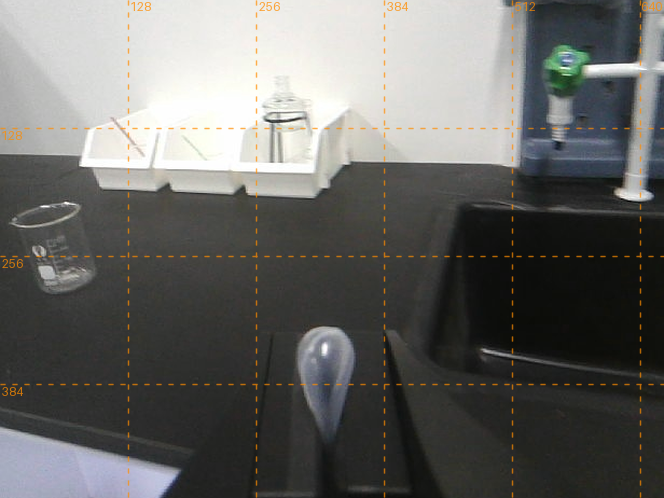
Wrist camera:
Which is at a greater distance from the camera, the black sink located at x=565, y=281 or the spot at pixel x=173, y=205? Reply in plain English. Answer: The spot at pixel x=173, y=205 lies farther out.
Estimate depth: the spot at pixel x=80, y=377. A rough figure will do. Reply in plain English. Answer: That's 53cm.
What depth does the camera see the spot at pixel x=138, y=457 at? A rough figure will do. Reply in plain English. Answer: About 46cm from the camera.
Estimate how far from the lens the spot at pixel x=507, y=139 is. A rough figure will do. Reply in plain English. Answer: 97cm, roughly.
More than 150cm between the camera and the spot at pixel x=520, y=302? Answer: No.
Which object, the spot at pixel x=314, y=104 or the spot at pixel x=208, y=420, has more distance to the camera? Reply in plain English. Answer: Probably the spot at pixel x=314, y=104.
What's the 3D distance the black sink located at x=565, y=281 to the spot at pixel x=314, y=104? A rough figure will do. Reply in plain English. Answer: Just about 57cm.
